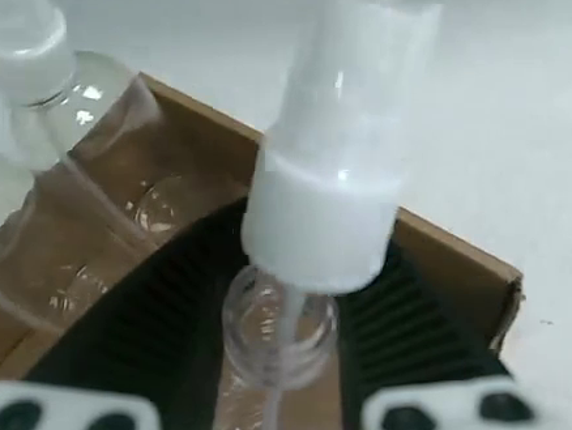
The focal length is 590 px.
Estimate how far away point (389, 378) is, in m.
0.087
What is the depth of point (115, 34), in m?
0.331
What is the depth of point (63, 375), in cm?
8.4
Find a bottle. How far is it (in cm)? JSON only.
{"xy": [85, 116], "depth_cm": 17.1}
